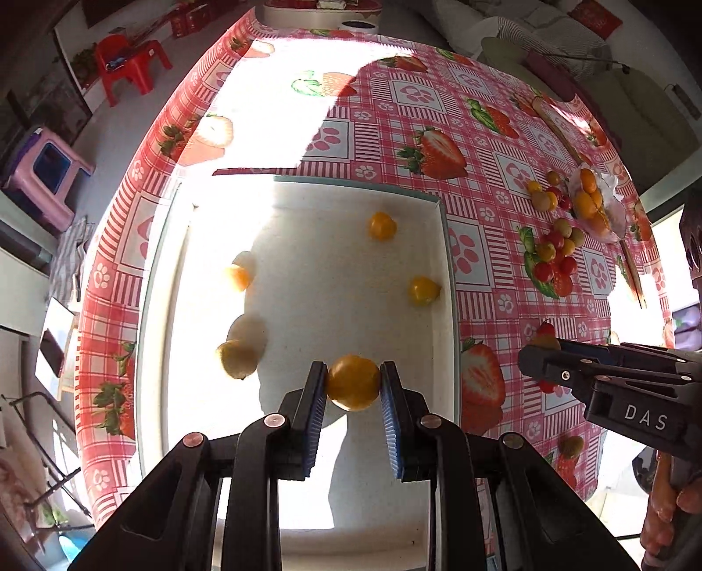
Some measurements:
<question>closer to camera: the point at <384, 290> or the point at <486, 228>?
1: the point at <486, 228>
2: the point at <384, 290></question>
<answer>2</answer>
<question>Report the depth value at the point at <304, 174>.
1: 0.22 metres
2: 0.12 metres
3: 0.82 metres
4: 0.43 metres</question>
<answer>1</answer>
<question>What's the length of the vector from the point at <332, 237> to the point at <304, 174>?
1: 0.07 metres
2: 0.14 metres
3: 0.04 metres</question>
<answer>1</answer>
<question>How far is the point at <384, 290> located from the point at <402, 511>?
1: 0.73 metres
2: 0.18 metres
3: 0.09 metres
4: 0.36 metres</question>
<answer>2</answer>
